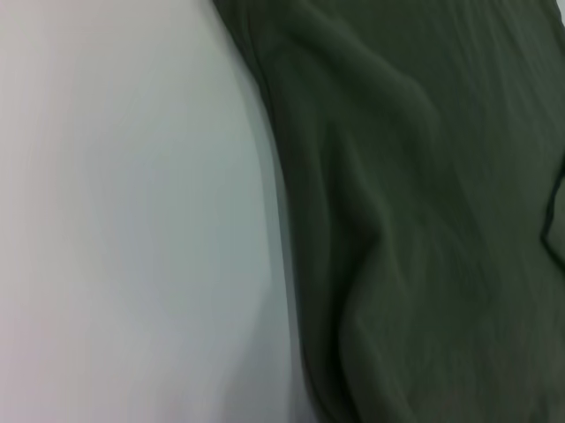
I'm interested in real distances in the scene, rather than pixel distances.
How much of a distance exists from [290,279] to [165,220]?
5.7cm

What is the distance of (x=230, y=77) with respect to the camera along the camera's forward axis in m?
0.225

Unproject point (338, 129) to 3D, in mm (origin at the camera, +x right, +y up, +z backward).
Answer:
(29, 39, -249)

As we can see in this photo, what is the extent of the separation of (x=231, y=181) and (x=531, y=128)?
323 millimetres

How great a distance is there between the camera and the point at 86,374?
147 millimetres

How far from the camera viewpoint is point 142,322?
0.163 metres

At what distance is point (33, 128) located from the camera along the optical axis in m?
0.161

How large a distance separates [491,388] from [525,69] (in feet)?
1.034

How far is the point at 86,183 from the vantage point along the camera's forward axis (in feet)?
0.545

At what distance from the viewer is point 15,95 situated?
16.1 centimetres

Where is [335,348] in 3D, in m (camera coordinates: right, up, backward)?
(0.023, -0.052, -0.207)

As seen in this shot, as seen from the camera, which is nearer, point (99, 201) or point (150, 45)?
point (99, 201)

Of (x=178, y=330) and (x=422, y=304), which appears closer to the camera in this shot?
(x=178, y=330)

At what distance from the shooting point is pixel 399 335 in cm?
22.8

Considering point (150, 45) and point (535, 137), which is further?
point (535, 137)

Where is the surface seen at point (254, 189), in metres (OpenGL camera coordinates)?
(-0.009, 0.010, -0.212)

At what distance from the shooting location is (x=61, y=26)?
17.9cm

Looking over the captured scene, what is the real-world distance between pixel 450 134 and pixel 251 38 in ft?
0.523

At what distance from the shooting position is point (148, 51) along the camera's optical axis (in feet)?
0.655

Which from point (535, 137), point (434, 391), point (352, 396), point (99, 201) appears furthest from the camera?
point (535, 137)

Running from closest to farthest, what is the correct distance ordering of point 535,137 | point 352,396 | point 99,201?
point 99,201 → point 352,396 → point 535,137

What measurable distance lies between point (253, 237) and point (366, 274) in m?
0.052

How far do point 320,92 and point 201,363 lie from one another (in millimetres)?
137
